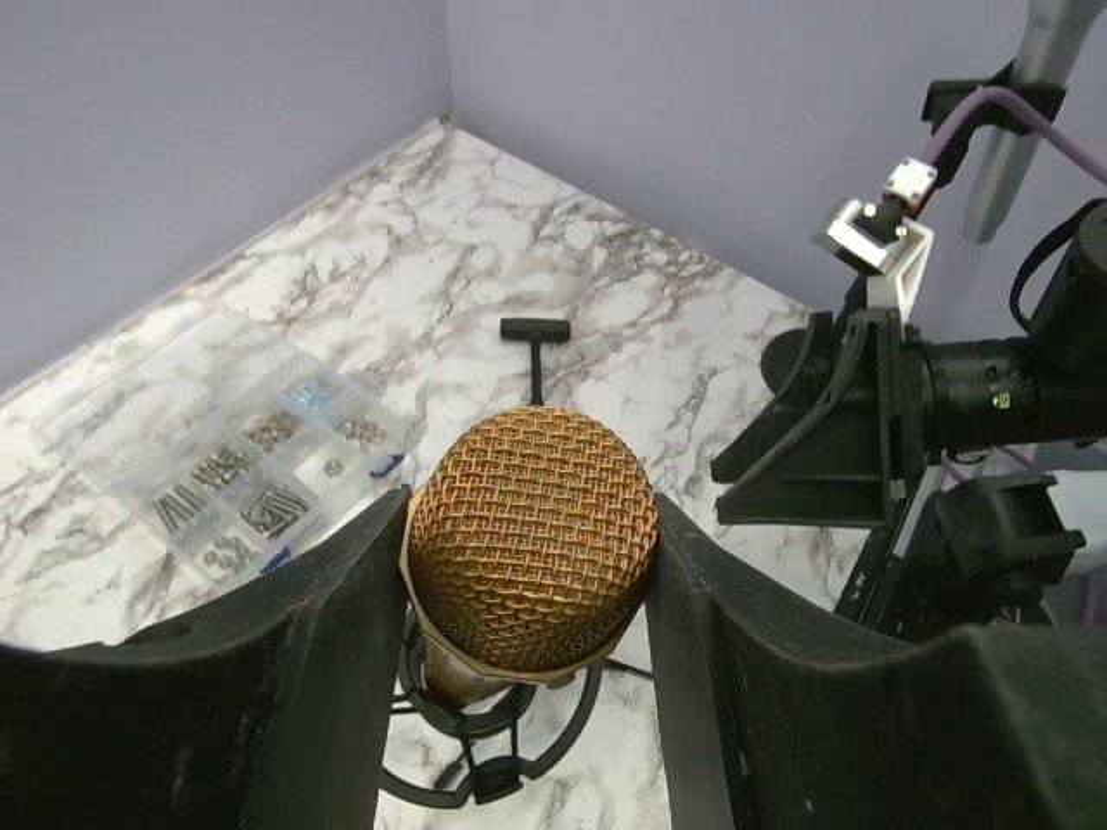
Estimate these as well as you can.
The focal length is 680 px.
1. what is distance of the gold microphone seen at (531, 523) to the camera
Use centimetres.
11.8 cm
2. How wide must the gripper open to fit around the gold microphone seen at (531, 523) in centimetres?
4.7 cm
